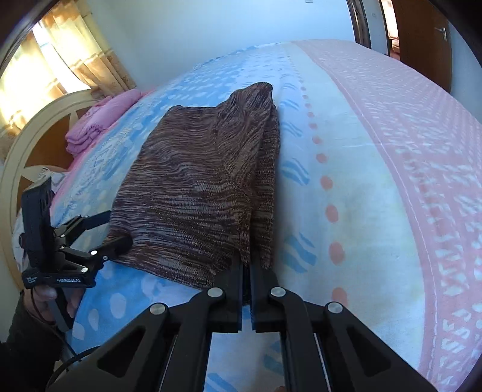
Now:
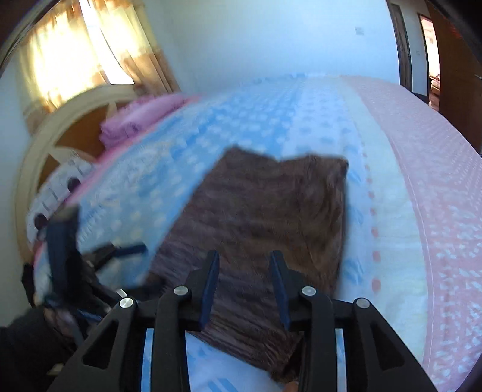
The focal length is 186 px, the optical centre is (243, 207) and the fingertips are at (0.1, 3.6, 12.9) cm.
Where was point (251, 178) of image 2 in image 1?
[185, 128]
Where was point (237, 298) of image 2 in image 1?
[178, 226]
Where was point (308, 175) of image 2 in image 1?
[230, 108]
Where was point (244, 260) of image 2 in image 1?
[180, 188]
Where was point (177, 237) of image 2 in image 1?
[125, 187]
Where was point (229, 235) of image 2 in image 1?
[165, 171]
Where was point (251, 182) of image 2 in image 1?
[185, 129]
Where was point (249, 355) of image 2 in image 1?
[193, 277]
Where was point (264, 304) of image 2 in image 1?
[203, 228]
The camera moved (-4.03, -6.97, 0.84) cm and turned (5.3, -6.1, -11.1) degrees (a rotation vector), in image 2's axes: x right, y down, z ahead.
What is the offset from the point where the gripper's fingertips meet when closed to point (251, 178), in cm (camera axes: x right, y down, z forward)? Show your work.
Same point in image 1: (185, 128)
Lens distortion: too large to triangulate
Depth by eye ≈ 27.8 cm
Right of the camera = (x − centre x) × depth ÷ focal length = (251 − 243) × 27.8 ÷ 186 = 1.2 cm
Down from the camera = (y − centre y) × depth ÷ focal length = (178 − 207) × 27.8 ÷ 186 = -4.3 cm
Offset = (right, down, depth) − fingertips = (1.2, -4.3, 27.8) − (0.1, 3.6, 12.9) = (1.1, -7.9, 14.9) cm
Is that point where the fingertips would close? no
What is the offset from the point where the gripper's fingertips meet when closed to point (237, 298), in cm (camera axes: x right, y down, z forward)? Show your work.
Same point in image 1: (178, 226)
Lens distortion: too large to triangulate
Depth by eye ≈ 16.8 cm
Right of the camera ≈ -0.5 cm
Down from the camera ≈ 9.1 cm
Offset = (right, down, depth) − fingertips = (-0.5, 9.1, 16.8) − (0.1, 3.6, 12.9) = (-0.6, 5.5, 3.9) cm
Is that point where the fingertips would close? no
